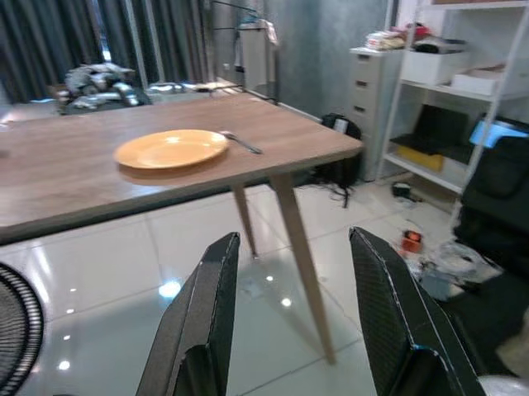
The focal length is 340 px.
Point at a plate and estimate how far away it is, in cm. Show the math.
Location: (131, 154)
Endpoints: (114, 156), (227, 142)
Apparent size = √((227 − 114)² + (156 − 142)²) = 114 px
True size ≈ 20.5 cm
Distance from the camera = focal length × true size ÷ apparent size = 340 × 20.5 ÷ 114 = 61.1 cm
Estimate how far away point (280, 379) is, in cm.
92.0
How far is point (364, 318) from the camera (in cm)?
9.8
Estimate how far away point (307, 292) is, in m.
0.84
